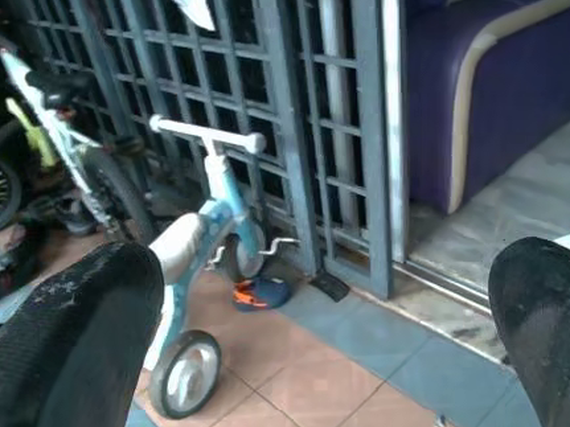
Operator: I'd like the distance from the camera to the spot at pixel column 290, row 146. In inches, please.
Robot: 47.8
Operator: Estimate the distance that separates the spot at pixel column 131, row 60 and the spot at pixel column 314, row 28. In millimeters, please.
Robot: 736
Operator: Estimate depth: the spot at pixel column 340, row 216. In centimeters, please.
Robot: 134.9
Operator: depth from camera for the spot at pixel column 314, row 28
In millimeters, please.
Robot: 1105
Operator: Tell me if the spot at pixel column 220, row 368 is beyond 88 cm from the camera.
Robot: yes
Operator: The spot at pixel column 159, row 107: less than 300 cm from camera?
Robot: yes
